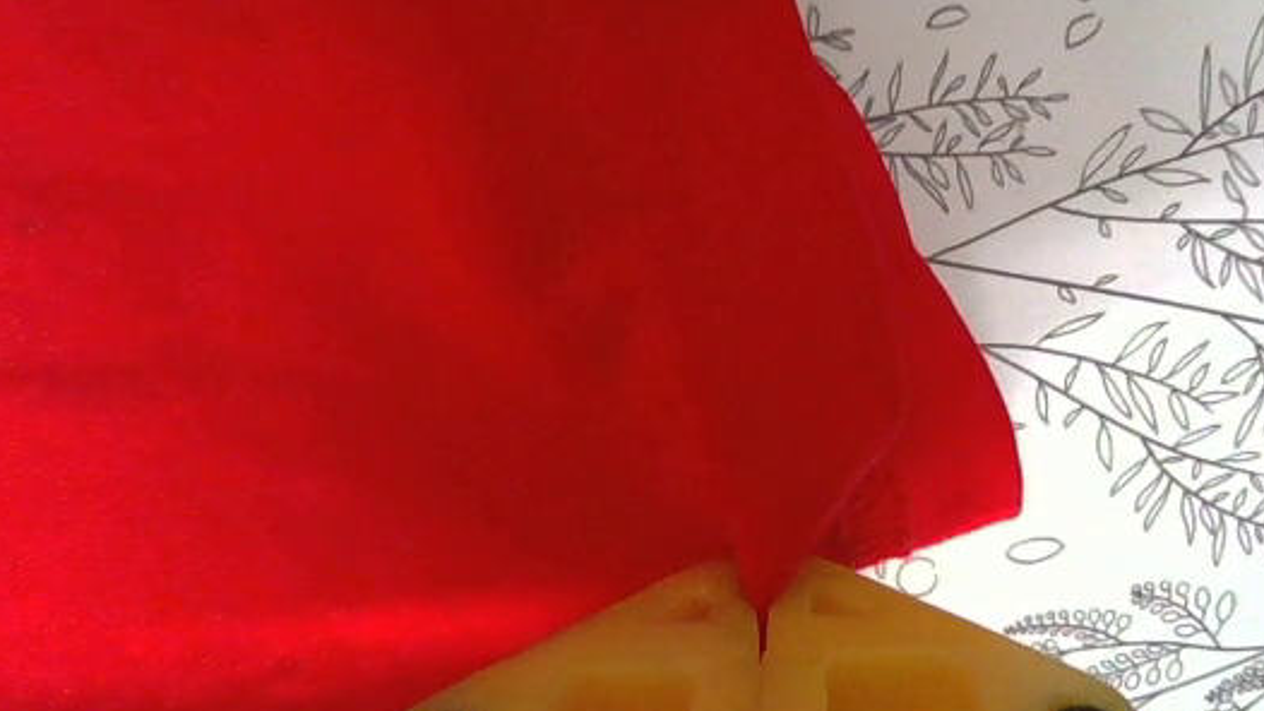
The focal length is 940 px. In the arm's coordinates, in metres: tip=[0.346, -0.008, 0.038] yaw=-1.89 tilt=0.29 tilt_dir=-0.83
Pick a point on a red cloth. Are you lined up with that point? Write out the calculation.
Red cloth: at (448, 277)
Spot straight below the gripper: (739, 538)
Error right in the picture: about -0.031 m
Error up in the picture: about 0.031 m
Picture right, in the arm's axes = (cos(yaw), sin(yaw)) = (cos(-1.89), sin(-1.89)) = (-0.314, -0.949)
Picture up, in the arm's axes = (-sin(yaw), cos(yaw)) = (0.949, -0.314)
Move = error right * picture right + error up * picture up = -0.031 * (-0.314, -0.949) + 0.031 * (0.949, -0.314) = (0.039, 0.020) m
New position = tip + move = (0.346, -0.008) + (0.039, 0.020) = (0.385, 0.012) m
Length of the move = sqrt(0.039^2 + 0.020^2) = 0.044 m
Lined up (within 0.02 m)? 0.044 >= 0.02, so no
